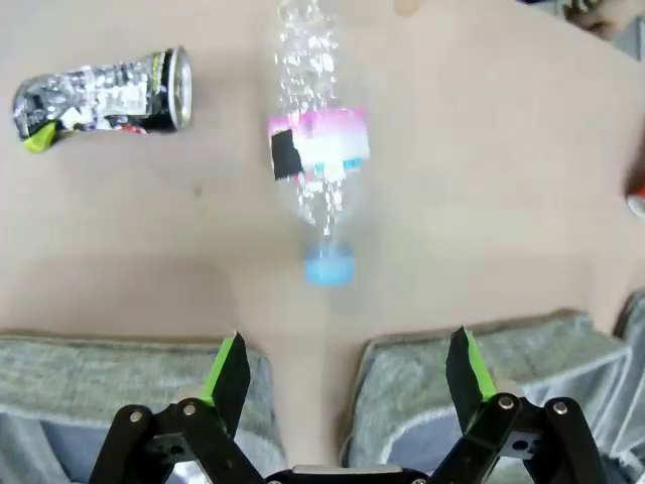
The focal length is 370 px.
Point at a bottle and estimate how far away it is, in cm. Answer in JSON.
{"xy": [316, 131], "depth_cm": 18.4}
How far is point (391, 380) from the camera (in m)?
0.24
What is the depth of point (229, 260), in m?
0.25
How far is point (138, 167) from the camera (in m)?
0.22
